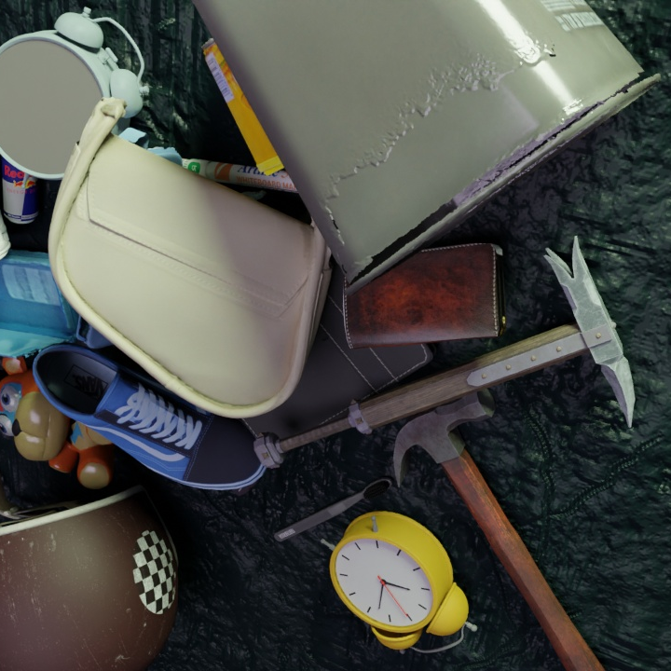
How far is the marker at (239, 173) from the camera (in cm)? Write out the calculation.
Edge pixels: (185, 167), (292, 182)
Actual size parallel to the image plane ≈ 9.0 cm
Apparent size = √((292 - 185)² + (182 - 167)²) = 108 px
Focal length ≈ 860 px
Distance = focal length · actual size / apparent size = 860 · 9.0 / 108 = 71.7 cm
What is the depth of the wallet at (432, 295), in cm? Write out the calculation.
Edge pixels: (343, 303), (499, 289)
Actual size parallel to the image plane ≈ 11.8 cm
Apparent size = √((499 - 343)² + (303 - 289)²) = 157 px
Distance = focal length · actual size / apparent size = 860 · 11.8 / 157 = 64.6 cm
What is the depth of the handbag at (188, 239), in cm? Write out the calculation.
Edge pixels: (59, 186), (310, 350)
Actual size parallel to the image plane ≈ 24.0 cm
Apparent size = √((310 - 59)² + (350 - 186)²) = 300 px
Distance = focal length · actual size / apparent size = 860 · 24.0 / 300 = 68.8 cm
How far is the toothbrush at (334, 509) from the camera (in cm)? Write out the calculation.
Edge pixels: (275, 539), (392, 480)
Actual size parallel to the image plane ≈ 12.8 cm
Apparent size = √((392 - 275)² + (539 - 480)²) = 131 px
Distance = focal length · actual size / apparent size = 860 · 12.8 / 131 = 84.0 cm
